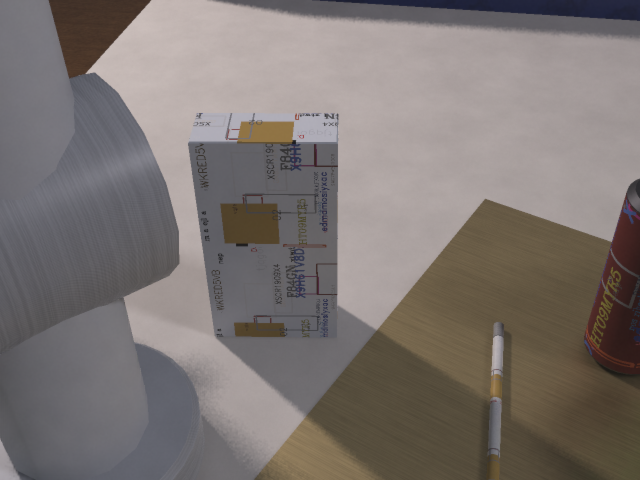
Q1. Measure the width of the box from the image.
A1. 8.8 cm.

